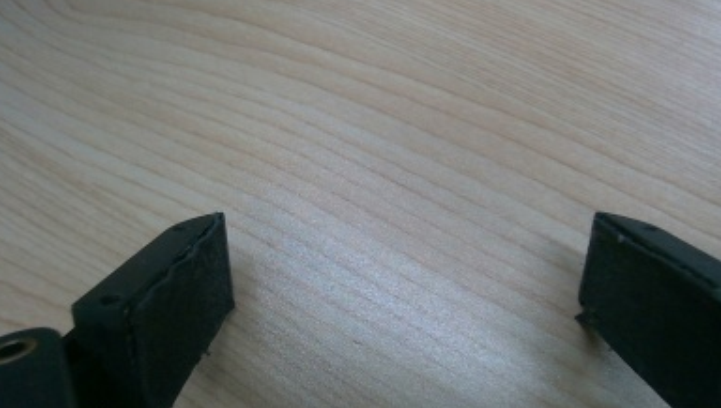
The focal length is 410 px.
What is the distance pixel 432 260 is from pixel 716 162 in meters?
0.085

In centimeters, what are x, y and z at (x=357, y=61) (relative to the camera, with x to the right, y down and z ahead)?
(-0.1, -4.5, 12.8)

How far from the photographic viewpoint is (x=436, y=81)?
123mm

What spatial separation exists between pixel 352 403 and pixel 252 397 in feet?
0.075

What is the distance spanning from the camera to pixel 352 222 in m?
0.105

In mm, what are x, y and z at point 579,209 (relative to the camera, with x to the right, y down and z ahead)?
(57, 1, 104)

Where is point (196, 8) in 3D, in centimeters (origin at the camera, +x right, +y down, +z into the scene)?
(-5.6, -6.6, 14.0)

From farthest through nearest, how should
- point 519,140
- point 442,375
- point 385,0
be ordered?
1. point 385,0
2. point 519,140
3. point 442,375

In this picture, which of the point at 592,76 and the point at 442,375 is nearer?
the point at 442,375

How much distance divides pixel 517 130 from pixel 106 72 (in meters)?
0.128

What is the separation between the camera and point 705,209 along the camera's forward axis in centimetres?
10.2

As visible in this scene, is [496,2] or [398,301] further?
[496,2]

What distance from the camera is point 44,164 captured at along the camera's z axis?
0.119 metres

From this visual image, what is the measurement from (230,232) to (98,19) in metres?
0.093

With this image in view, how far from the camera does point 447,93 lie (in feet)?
0.397

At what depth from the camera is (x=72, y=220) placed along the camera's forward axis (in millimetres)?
110

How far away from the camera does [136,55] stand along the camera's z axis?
0.433 ft

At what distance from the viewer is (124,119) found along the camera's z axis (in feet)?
0.400

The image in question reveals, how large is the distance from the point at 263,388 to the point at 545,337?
0.067 m

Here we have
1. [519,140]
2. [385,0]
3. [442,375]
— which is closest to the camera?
[442,375]

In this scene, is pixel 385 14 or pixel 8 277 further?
pixel 385 14

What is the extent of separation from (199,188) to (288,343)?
0.157ft

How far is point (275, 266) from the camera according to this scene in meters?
0.102
